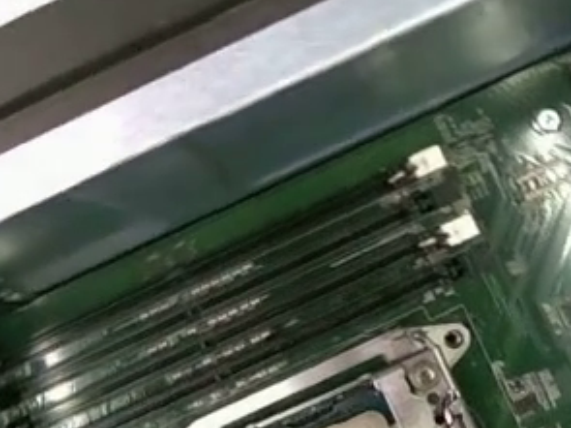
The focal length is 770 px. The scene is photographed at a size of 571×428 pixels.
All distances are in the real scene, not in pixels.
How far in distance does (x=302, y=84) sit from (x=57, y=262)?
0.524 ft

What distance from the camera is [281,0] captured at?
80mm

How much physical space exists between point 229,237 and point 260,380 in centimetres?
4.3

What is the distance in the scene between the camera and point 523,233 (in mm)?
226

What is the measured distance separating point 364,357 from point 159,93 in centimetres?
15.7

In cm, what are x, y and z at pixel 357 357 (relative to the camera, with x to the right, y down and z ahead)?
(2.1, 4.2, 22.3)

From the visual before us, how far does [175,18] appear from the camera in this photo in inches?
3.11

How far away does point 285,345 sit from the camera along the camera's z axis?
8.81 inches

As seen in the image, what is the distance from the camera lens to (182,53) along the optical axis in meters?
0.08

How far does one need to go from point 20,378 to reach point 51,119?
0.541 ft

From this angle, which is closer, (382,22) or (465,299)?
(382,22)

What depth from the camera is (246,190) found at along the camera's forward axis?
0.732 ft

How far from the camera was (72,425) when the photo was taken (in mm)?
224

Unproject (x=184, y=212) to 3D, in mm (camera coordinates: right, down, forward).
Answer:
(-28, 0, 216)

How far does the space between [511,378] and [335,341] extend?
5.3 centimetres

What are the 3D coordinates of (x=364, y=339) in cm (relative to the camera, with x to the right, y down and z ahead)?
(2.3, 3.7, 22.4)

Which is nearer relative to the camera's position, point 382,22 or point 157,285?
point 382,22

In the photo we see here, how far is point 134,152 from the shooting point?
0.262ft

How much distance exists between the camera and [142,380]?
0.22 metres

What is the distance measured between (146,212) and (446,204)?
8.1cm
